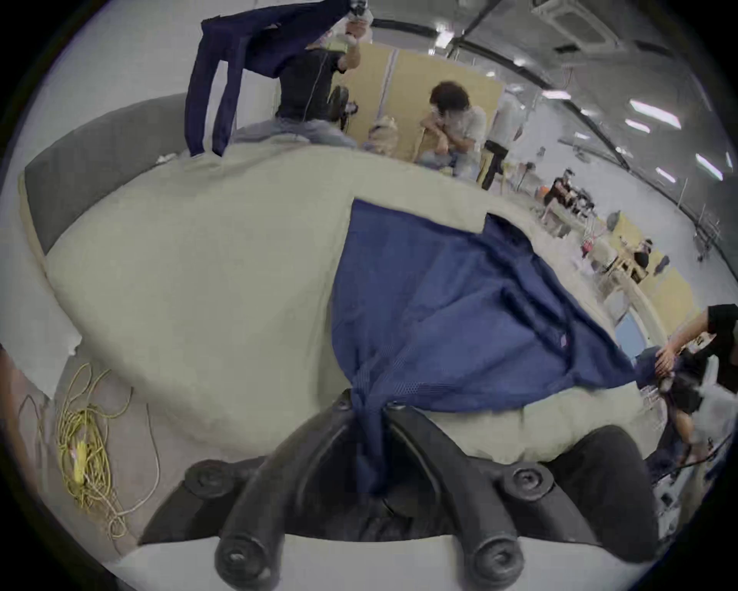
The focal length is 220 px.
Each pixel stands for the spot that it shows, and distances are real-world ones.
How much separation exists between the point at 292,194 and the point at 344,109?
5.286ft

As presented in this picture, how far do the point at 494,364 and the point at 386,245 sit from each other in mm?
217

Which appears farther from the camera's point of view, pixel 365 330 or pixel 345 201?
pixel 345 201

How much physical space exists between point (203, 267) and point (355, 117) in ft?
6.612

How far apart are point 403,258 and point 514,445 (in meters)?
0.267

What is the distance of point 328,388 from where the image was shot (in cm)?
18.4

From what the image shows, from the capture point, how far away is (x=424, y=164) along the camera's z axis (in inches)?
50.28

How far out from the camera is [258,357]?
0.187m

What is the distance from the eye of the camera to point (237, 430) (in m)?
0.139

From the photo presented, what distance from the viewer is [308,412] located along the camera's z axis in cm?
16.7

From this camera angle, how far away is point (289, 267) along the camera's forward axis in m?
0.276

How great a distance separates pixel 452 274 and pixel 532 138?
8636 millimetres

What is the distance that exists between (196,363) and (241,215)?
0.291 m

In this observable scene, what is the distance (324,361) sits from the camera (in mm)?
198

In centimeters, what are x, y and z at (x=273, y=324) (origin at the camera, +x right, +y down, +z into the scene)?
(-10.0, 2.9, 21.4)

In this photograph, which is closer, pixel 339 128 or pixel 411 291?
pixel 411 291

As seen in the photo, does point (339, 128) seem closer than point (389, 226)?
No

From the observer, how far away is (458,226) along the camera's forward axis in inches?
19.05

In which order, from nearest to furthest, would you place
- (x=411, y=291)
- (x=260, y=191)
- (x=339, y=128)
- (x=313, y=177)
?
(x=411, y=291), (x=260, y=191), (x=313, y=177), (x=339, y=128)

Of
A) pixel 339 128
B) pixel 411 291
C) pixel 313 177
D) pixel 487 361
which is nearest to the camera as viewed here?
pixel 487 361

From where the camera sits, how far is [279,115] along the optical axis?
3.236 feet

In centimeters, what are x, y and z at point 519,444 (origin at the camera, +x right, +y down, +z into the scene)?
(15.4, 15.2, 15.4)

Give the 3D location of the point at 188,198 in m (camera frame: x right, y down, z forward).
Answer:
(-0.432, -0.236, 0.372)
